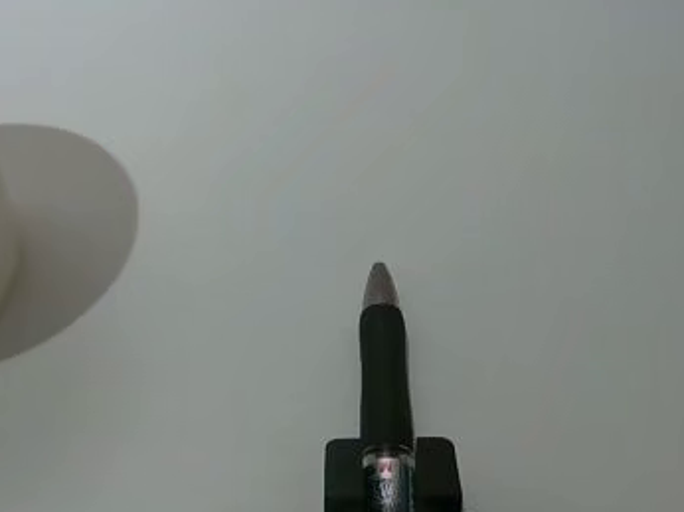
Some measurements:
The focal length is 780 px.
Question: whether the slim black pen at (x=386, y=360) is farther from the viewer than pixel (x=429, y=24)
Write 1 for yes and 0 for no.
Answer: 0

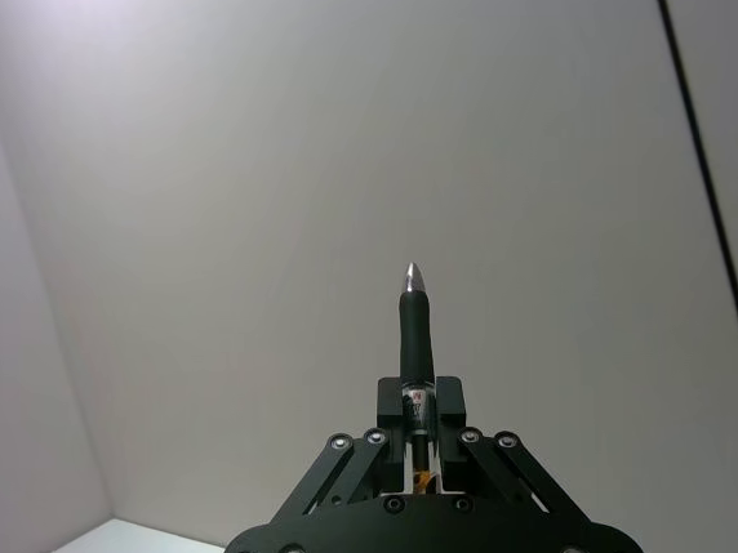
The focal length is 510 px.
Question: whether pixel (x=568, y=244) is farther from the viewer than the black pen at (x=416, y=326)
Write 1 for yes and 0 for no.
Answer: 1

